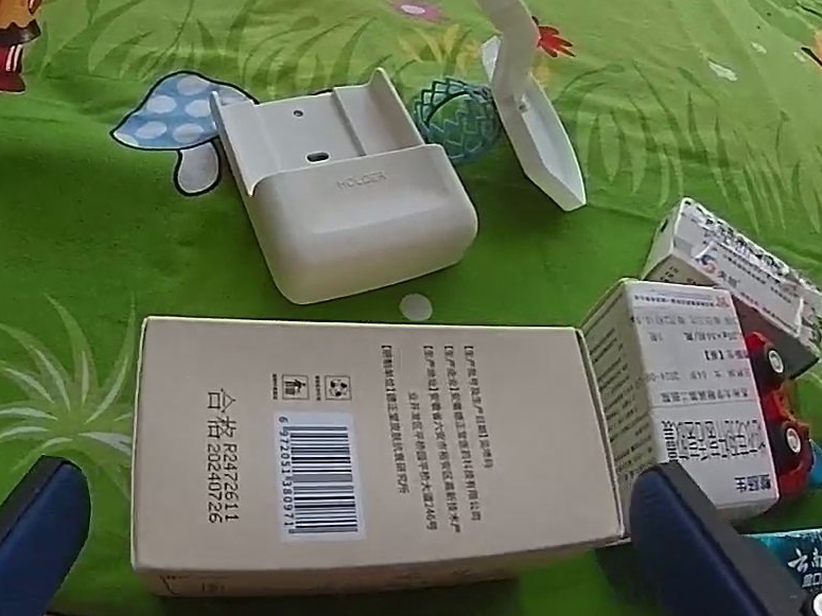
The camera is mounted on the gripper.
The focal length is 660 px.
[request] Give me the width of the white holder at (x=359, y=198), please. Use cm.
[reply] 6.3 cm.
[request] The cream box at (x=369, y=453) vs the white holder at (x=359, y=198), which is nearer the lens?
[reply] The cream box.
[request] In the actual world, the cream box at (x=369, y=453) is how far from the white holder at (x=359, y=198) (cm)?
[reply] 8.8 cm.
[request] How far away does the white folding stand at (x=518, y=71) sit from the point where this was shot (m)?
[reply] 0.203 m.
